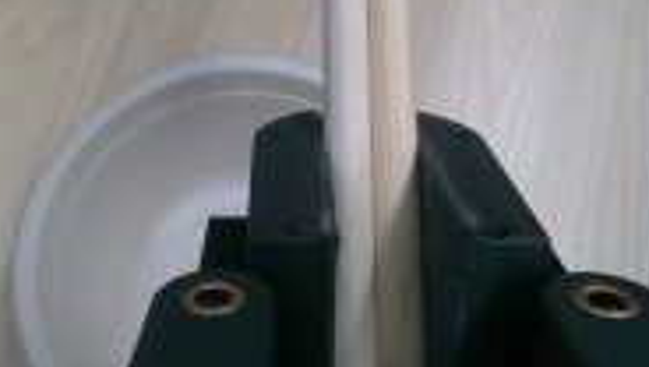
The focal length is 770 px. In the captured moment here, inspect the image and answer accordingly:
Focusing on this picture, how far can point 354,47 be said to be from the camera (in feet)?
0.346

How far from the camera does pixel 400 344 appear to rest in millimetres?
91

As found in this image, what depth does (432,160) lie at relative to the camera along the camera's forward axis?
95 millimetres

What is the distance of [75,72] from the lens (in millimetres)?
291

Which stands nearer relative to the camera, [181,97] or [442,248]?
[442,248]

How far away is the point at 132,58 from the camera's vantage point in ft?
0.969

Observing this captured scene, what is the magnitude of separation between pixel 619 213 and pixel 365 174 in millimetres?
224

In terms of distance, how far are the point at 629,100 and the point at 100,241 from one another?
213 mm

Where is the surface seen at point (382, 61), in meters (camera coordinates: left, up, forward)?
(-0.008, 0.017, 0.105)

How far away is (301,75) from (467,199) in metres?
0.170

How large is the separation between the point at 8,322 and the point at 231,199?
8.5 centimetres

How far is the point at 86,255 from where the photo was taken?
0.784ft

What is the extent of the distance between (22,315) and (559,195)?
7.63 inches

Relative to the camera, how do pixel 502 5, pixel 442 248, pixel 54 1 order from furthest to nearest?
pixel 502 5 > pixel 54 1 > pixel 442 248

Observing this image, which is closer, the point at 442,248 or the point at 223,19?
the point at 442,248

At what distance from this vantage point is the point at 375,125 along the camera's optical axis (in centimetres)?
10.1

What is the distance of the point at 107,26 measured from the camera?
29.9cm

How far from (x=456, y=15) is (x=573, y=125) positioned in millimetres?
65

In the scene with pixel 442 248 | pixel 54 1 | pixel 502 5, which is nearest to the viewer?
pixel 442 248

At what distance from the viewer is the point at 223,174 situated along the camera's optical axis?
272 mm

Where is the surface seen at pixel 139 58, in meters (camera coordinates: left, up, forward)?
(0.073, 0.049, 0.296)

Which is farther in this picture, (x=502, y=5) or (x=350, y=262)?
(x=502, y=5)

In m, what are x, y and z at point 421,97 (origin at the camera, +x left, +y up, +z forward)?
(-0.038, 0.035, 0.303)
